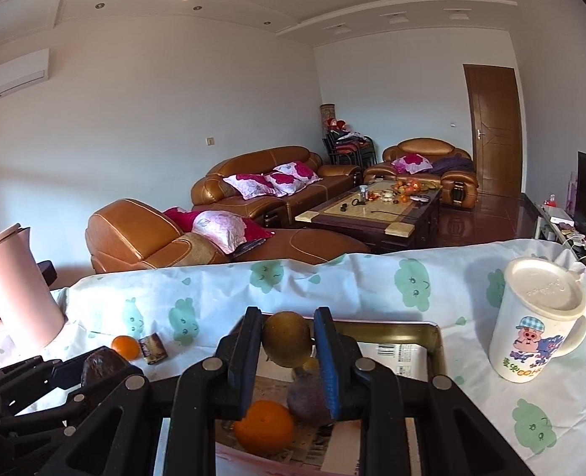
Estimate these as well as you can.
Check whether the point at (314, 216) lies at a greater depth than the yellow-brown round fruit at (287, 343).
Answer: Yes.
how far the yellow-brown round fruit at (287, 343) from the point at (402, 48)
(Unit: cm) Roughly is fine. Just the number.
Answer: 470
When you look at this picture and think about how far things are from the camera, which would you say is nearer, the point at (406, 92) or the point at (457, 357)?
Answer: point at (457, 357)
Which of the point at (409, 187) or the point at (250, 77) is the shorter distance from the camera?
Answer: point at (409, 187)
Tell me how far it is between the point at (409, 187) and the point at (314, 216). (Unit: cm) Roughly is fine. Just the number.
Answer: 84
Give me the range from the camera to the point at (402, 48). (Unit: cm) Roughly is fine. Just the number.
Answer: 308
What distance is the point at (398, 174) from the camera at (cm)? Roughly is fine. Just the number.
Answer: 311
